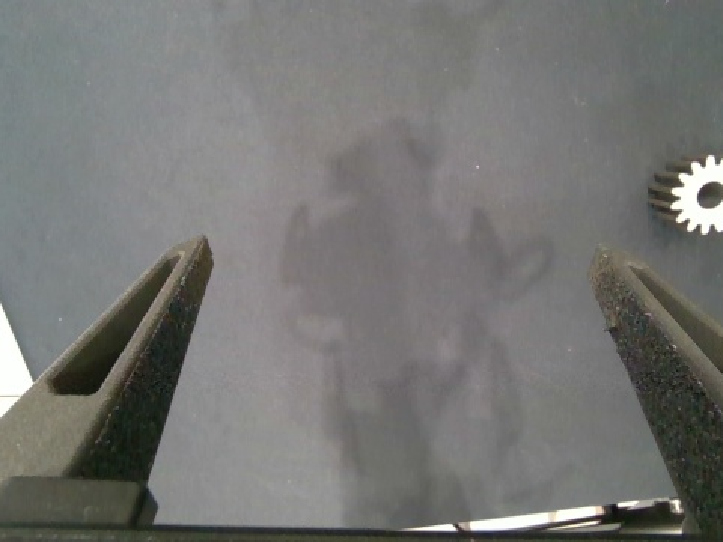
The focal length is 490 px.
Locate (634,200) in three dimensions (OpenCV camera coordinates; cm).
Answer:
(16.3, -4.2, 29.1)

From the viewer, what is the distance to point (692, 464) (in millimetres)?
85

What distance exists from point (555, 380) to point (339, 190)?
189 millimetres

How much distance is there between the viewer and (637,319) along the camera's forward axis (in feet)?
0.337

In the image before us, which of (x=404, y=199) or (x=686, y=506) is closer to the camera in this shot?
(x=686, y=506)

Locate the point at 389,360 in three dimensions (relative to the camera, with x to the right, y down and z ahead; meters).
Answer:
(0.018, 0.059, 0.325)

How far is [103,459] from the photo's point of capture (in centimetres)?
7.1

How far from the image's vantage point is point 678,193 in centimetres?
26.5

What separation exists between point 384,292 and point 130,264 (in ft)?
0.538

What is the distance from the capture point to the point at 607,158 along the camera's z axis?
28.5 cm

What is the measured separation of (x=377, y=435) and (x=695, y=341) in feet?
0.884

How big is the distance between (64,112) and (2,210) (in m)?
0.077

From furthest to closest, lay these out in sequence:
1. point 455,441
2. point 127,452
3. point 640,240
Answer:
point 455,441 → point 640,240 → point 127,452

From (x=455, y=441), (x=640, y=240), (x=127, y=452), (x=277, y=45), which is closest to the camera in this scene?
(x=127, y=452)

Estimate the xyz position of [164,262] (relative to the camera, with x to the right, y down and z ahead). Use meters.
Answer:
(-0.044, -0.002, 0.109)

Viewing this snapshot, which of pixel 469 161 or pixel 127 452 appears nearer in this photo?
pixel 127 452

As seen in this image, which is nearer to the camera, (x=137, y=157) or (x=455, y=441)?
(x=137, y=157)

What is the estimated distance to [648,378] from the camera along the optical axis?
0.100 metres

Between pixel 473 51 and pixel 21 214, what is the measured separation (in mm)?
292

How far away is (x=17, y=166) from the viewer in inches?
11.68

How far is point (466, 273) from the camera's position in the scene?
0.307 meters

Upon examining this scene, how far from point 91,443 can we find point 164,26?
0.891 ft

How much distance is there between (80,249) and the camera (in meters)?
0.309
